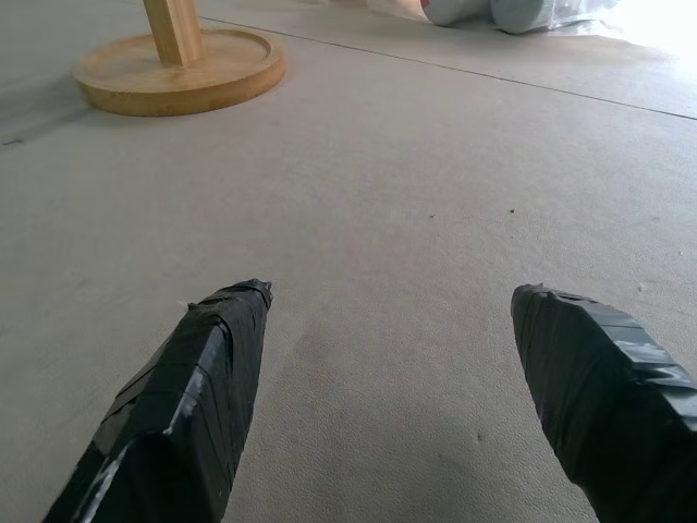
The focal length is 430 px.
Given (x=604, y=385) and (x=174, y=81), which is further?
(x=174, y=81)

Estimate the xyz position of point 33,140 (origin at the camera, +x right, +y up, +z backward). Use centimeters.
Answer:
(-16.3, 6.4, -22.3)

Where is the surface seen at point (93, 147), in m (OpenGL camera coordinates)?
(-0.127, 0.058, -0.217)

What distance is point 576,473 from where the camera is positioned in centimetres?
7.2

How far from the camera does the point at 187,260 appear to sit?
156mm

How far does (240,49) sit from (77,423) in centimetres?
25.4

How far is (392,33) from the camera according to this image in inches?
13.87

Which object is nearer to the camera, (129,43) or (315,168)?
(315,168)

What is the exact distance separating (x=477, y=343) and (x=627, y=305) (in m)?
0.053

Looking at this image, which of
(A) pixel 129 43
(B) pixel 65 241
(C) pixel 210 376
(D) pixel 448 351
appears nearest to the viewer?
(C) pixel 210 376

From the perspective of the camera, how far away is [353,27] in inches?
14.36

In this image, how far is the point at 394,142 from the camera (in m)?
0.217

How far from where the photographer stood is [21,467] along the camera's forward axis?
10.2cm

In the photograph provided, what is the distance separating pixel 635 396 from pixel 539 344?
2.7 centimetres

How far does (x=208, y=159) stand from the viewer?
0.679ft

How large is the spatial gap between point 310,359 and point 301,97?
0.186m

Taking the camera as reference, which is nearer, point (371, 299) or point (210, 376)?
point (210, 376)

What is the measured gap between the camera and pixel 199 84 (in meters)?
0.241

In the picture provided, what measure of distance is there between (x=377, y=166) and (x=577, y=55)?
213mm

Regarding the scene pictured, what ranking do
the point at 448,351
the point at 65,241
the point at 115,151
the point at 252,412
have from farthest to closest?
1. the point at 115,151
2. the point at 65,241
3. the point at 448,351
4. the point at 252,412

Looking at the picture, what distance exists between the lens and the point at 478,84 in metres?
0.269

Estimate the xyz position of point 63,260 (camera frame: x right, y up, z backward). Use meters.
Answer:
(-0.103, 0.000, -0.156)

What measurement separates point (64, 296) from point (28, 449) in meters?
0.054
